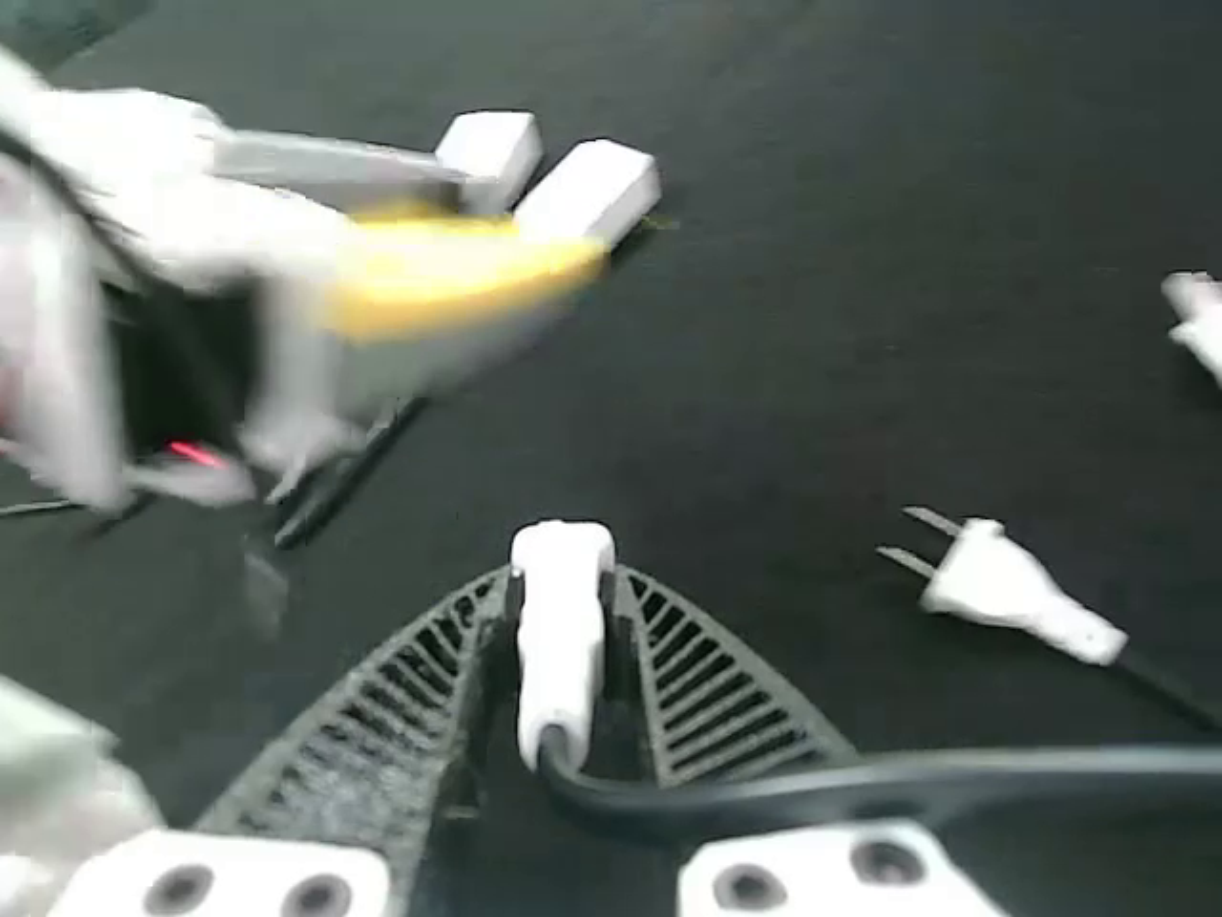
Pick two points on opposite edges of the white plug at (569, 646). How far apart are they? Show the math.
Actual size ≈ 1.2 cm
Edge pixels: (516, 646), (604, 646)
Size in pixels = 604 − 516 = 88 px
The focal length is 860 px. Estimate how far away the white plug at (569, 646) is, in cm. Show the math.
Distance from the camera = focal length × actual size ÷ size in pixels = 860 × 1.2 ÷ 88 = 11.7 cm
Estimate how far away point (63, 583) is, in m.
0.269
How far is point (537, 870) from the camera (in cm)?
19.5
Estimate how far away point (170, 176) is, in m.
0.132
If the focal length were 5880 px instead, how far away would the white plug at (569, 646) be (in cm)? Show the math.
Distance from the camera = focal length × actual size ÷ size in pixels = 5880 × 1.2 ÷ 88 = 80.2 cm
